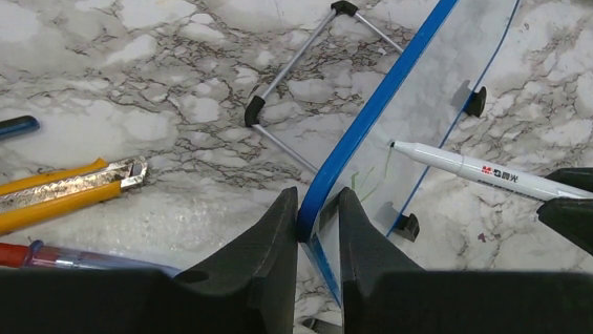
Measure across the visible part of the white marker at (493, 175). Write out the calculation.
Physical size ≈ 7.7 cm
Edges: (392, 146), (572, 198)
Size in the image = √((572 − 392)² + (198 − 146)²) = 187 px
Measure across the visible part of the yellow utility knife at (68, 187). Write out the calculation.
Physical size ≈ 2.9 cm
Edges: (63, 170), (76, 209)
Size in the image = √((76 − 63)² + (209 − 170)²) = 41 px
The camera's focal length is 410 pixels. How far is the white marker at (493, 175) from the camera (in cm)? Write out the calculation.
Depth = focal length × physical size / size in the image = 410 × 7.7 / 187 = 16.9 cm
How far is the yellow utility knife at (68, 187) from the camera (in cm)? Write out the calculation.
Depth = focal length × physical size / size in the image = 410 × 2.9 / 41 = 29.0 cm
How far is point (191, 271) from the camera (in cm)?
7.8
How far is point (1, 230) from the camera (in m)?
0.260
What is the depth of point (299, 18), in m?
0.372
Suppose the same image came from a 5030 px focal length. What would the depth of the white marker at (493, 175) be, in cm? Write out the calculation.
Depth = focal length × physical size / size in the image = 5030 × 7.7 / 187 = 207.1 cm
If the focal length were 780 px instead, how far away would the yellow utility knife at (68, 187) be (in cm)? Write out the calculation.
Depth = focal length × physical size / size in the image = 780 × 2.9 / 41 = 55.2 cm
